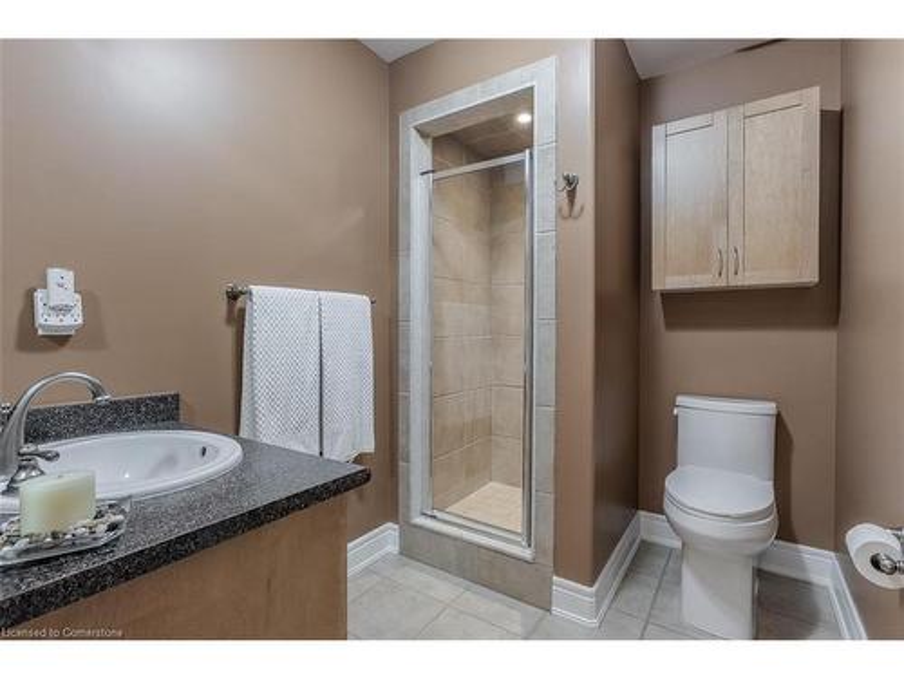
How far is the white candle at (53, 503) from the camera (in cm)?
62.1
